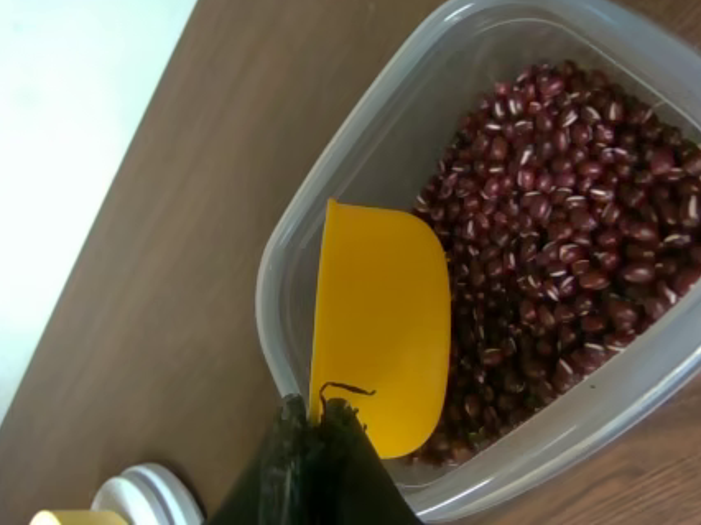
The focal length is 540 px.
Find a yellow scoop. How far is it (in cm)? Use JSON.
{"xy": [382, 303], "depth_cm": 11.9}
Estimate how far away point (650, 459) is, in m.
0.18
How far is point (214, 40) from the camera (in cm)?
40.8
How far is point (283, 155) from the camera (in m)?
0.34
